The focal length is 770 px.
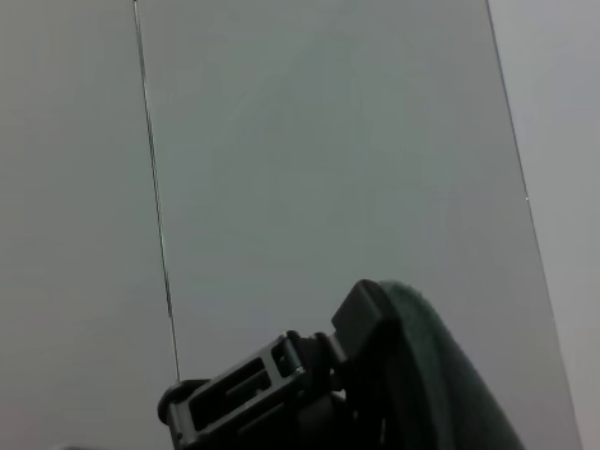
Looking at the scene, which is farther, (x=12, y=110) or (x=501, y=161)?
(x=501, y=161)

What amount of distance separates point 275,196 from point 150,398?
22.1 centimetres

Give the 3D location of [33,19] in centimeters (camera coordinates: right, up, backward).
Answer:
(-25.5, 19.7, -73.4)

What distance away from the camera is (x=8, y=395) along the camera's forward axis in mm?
644

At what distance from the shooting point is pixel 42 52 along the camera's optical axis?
0.73 meters

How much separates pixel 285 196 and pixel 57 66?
0.25 metres

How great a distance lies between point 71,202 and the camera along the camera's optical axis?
0.70 m

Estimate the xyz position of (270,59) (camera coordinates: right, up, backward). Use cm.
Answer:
(-3.0, 17.2, -79.6)

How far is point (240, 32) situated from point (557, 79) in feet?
1.09

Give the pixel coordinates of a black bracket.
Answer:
[255, 398]

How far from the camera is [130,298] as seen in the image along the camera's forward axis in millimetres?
684

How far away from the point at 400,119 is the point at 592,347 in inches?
11.65

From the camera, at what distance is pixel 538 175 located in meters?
0.84

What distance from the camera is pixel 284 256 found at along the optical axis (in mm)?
732

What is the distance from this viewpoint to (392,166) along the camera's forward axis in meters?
0.80

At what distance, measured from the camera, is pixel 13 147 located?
0.70m
